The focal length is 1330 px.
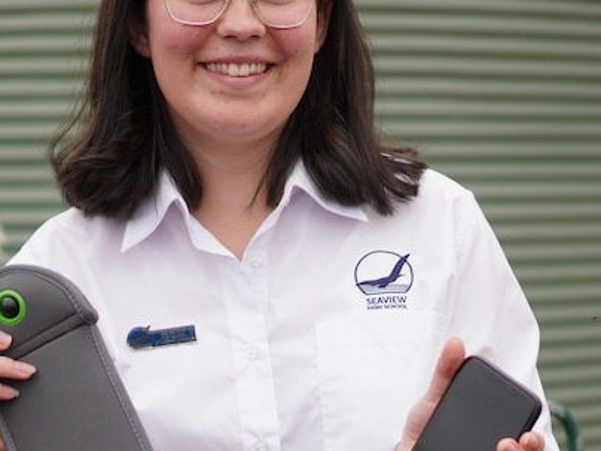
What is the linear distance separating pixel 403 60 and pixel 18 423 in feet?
15.0

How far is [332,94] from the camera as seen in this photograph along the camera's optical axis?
6.95ft

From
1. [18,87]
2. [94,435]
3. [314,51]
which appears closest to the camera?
[94,435]

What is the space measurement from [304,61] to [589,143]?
483cm

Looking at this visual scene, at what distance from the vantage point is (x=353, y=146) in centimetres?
205

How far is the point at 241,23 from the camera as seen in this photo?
1854 millimetres

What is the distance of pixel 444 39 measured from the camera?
6.14 metres

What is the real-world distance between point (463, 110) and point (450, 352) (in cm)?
456

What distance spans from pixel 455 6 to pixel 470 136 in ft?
1.98

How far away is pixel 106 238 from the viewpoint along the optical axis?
1.95m

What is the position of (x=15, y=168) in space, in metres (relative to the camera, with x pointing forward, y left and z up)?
(5.91, 1.27, 0.25)

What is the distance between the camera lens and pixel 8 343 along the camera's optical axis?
1.68 metres

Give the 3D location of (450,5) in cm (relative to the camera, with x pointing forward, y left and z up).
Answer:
(610, -68, 101)

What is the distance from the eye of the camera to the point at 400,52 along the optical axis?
6.08m

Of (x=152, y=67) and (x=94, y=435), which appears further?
(x=152, y=67)

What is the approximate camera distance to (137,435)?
170cm

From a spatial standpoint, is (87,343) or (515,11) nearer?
(87,343)

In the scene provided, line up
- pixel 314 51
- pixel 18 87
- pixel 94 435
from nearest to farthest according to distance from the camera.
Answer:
1. pixel 94 435
2. pixel 314 51
3. pixel 18 87

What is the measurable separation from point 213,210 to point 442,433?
492 millimetres

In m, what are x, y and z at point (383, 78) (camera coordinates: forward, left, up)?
(6.09, -0.38, 0.67)

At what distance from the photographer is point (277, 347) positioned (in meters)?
1.87

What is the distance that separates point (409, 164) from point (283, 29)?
31 centimetres

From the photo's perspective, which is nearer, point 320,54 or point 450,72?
point 320,54
